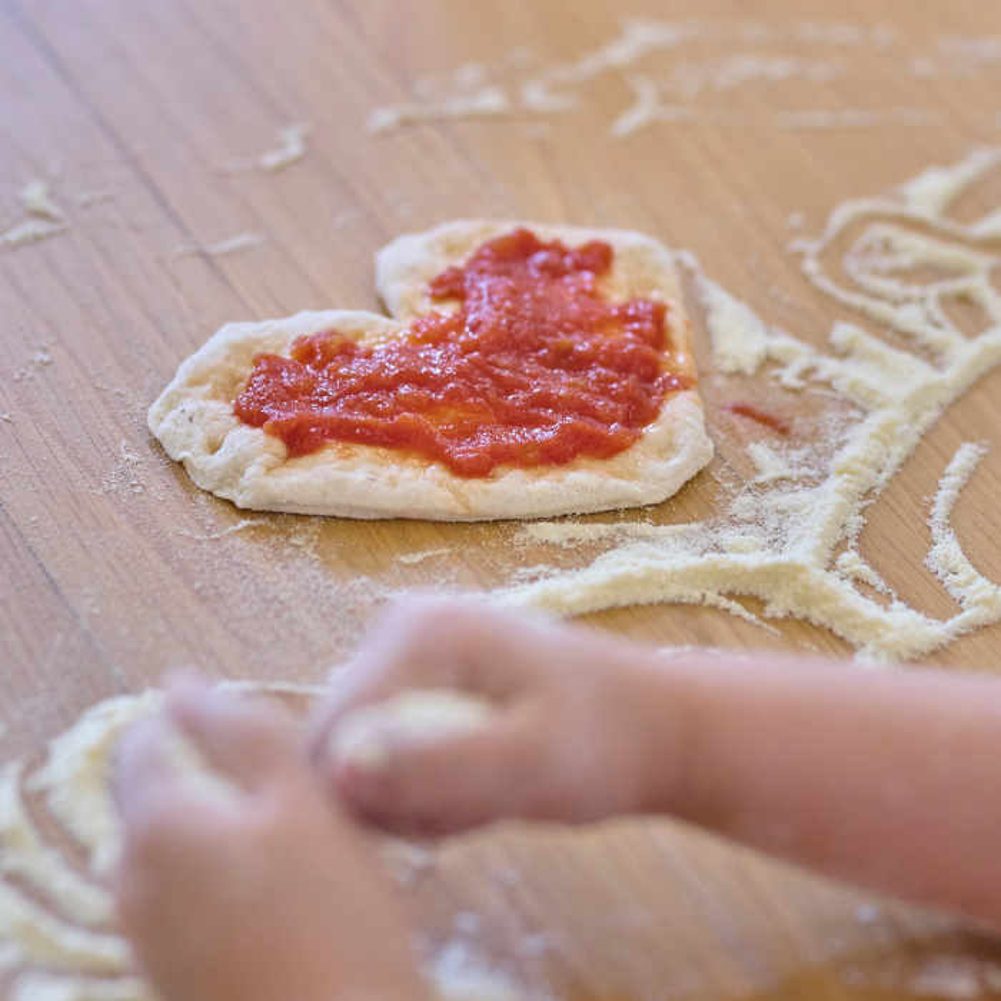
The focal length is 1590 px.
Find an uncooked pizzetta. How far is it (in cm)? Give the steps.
Position in the image: (458, 388)
Edges: (153, 431), (689, 349)
Apparent span = sqrt((689 - 153)^2 + (431 - 349)^2) = 542 px
Physical span: about 14.0 cm
Depth = focal length * physical span / apparent span = 1590 * 14.0 / 542 = 41.1 cm
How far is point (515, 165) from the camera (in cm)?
48.7
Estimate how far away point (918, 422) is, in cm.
43.2
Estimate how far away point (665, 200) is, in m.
0.484
